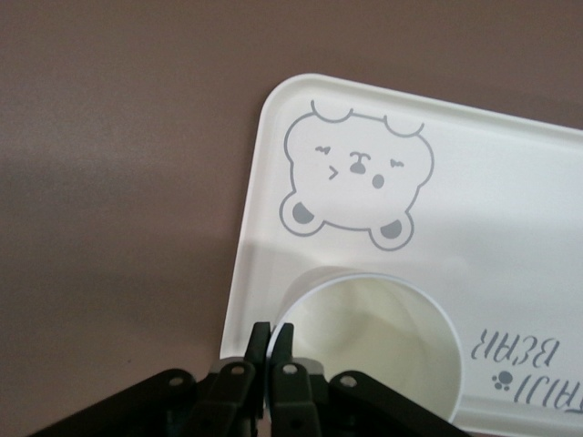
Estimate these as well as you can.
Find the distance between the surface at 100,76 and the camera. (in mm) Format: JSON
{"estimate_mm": 227}
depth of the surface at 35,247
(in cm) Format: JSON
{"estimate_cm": 23}
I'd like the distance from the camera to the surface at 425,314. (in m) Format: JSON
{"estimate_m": 0.18}
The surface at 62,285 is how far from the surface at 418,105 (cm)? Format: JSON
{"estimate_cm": 27}
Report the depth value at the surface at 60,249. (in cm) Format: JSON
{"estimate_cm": 23}
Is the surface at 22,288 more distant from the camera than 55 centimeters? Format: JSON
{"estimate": false}
